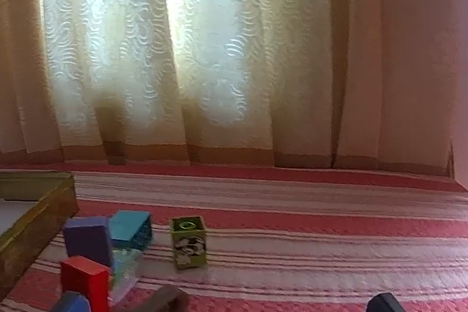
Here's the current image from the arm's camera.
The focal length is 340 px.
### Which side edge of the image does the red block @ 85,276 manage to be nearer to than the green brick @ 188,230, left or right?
left

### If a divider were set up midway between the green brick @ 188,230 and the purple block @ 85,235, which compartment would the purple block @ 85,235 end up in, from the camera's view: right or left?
left

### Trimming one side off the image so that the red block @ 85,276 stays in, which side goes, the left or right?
right

